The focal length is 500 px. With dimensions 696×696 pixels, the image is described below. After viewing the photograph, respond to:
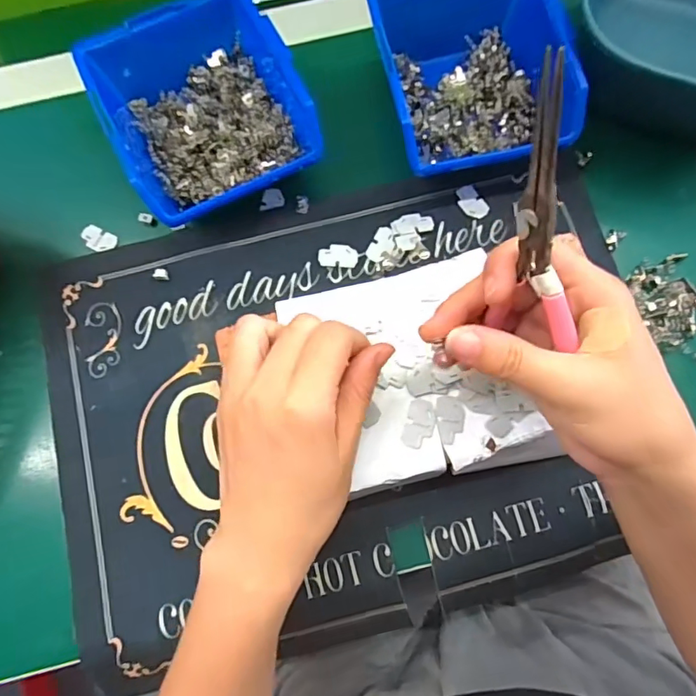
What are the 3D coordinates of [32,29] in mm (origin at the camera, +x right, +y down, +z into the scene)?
(-284, -286, 474)

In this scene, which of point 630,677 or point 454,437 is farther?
point 630,677

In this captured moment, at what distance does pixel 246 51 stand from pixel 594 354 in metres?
0.326

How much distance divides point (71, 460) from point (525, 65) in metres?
0.411

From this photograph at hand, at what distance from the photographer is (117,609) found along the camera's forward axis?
0.999 ft

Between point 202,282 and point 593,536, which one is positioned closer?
point 593,536

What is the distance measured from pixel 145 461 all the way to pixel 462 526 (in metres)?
0.203

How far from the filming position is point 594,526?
11.88 inches

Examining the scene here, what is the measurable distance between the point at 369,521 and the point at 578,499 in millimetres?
130

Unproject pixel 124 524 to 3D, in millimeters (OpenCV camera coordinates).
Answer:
(-138, 110, 317)

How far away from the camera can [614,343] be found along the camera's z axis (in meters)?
0.198

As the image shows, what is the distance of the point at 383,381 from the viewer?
28.1cm

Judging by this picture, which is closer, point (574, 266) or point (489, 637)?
point (574, 266)

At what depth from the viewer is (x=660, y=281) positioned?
0.331 m

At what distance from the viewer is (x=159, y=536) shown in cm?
31.4

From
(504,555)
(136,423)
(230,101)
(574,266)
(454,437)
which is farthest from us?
(230,101)

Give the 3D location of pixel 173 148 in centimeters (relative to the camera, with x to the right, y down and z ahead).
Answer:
(-12.1, -13.9, 36.2)

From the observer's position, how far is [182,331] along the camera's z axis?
1.140 ft

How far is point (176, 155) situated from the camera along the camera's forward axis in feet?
1.178

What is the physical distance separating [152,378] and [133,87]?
0.220 metres

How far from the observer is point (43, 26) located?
475mm

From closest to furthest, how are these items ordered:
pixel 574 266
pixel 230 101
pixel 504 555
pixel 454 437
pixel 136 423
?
pixel 574 266 → pixel 454 437 → pixel 504 555 → pixel 136 423 → pixel 230 101
